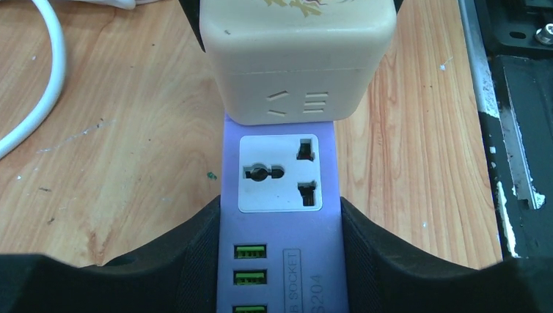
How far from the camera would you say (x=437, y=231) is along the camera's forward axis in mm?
161

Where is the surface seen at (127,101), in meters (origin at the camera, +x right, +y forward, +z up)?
(-0.090, 0.194, 0.033)

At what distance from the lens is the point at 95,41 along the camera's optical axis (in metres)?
0.215

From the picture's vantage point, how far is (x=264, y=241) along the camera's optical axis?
12.1cm

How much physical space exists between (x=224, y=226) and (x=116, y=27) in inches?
6.88

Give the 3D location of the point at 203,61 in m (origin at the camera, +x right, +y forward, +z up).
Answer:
(-0.047, 0.208, 0.062)

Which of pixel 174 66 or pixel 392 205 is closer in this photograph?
pixel 392 205

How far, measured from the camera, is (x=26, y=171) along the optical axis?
17.3 cm

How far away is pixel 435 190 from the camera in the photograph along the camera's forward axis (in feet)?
0.561

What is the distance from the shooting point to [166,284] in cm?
7.2

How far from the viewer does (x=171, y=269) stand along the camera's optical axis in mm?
75

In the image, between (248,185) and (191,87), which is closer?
(248,185)

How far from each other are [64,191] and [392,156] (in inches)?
7.07

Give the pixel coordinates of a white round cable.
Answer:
(58,70)

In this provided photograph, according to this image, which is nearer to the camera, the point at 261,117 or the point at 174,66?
the point at 261,117

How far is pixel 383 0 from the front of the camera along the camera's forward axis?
0.284ft

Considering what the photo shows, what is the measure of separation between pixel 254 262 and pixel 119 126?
0.122m

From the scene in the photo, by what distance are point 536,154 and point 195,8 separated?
0.203 meters
